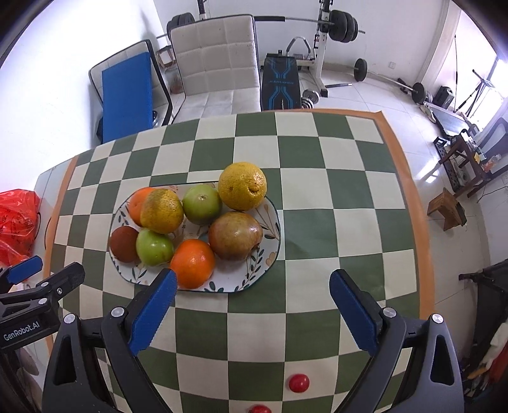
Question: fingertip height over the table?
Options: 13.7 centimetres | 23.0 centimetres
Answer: 13.7 centimetres

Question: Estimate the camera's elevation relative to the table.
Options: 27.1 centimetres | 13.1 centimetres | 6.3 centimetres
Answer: 27.1 centimetres

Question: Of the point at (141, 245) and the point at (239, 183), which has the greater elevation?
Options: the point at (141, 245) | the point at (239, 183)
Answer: the point at (239, 183)

